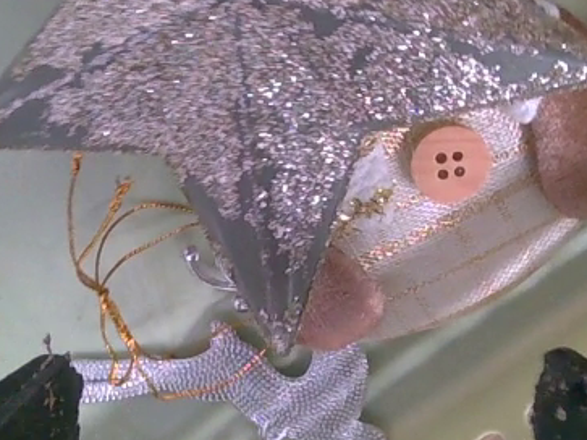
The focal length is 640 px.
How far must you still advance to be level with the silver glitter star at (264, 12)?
0.021 metres
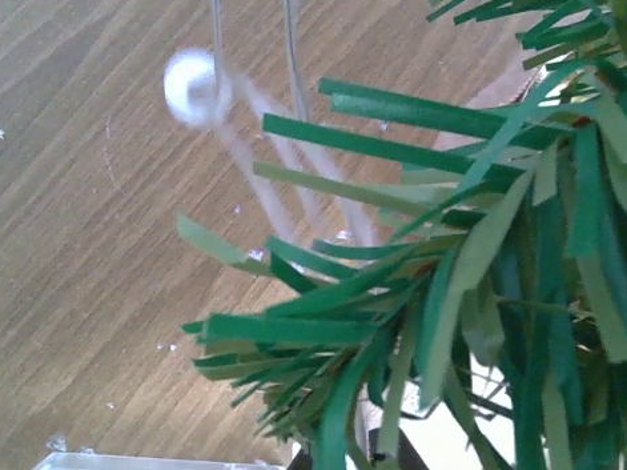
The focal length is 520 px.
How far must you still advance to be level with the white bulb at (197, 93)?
0.113 metres
